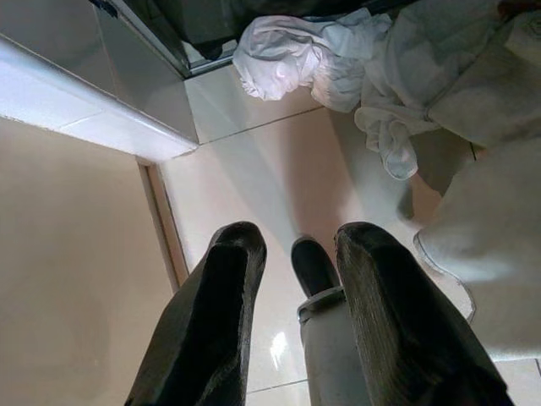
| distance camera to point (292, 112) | 642 millimeters |
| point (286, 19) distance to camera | 556 millimeters |
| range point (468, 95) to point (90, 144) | 527 millimeters |
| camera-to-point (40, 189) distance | 358 millimeters |
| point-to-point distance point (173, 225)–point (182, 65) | 305 millimeters |
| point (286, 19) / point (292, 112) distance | 154 millimeters |
